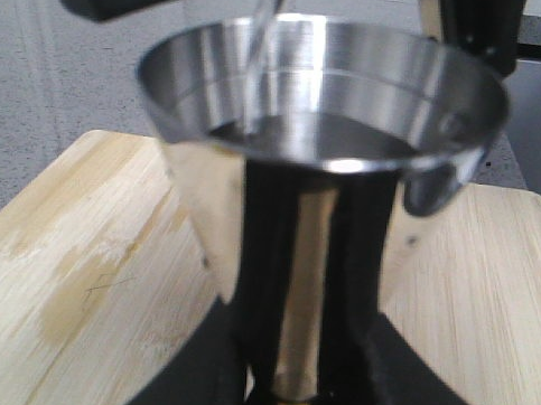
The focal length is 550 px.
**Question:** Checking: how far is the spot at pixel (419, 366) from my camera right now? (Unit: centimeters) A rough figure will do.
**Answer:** Estimated at 8 cm.

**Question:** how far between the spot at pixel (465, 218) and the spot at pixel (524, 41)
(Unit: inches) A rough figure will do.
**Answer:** approx 22 in

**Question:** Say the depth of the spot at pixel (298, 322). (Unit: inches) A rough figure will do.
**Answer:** About 3 in.

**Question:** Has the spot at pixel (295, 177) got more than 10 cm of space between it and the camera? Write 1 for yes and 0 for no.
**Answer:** 0

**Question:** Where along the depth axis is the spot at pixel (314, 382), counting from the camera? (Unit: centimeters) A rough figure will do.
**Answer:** Maybe 8 cm.

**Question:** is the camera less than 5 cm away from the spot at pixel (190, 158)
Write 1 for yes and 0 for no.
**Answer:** 0

